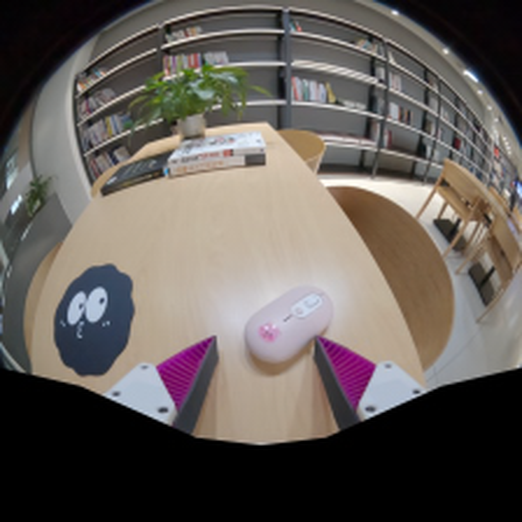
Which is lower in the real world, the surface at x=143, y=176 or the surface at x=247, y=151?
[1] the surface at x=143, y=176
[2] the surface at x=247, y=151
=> [1]
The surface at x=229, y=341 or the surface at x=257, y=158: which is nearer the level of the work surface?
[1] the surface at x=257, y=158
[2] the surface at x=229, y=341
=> [2]
